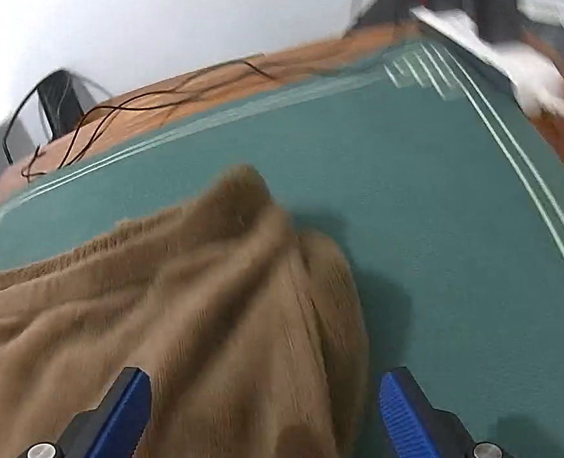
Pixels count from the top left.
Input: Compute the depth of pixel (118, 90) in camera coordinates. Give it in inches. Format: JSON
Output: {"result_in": 77.2}
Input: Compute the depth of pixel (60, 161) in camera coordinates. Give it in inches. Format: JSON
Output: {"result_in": 23.4}
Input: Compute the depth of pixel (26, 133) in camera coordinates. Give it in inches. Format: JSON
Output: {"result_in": 81.5}
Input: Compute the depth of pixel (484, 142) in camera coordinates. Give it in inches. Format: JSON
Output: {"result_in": 11.3}
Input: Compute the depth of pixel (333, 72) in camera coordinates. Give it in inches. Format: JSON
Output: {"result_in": 17.6}
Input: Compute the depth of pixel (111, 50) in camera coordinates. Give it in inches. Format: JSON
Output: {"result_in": 70.8}
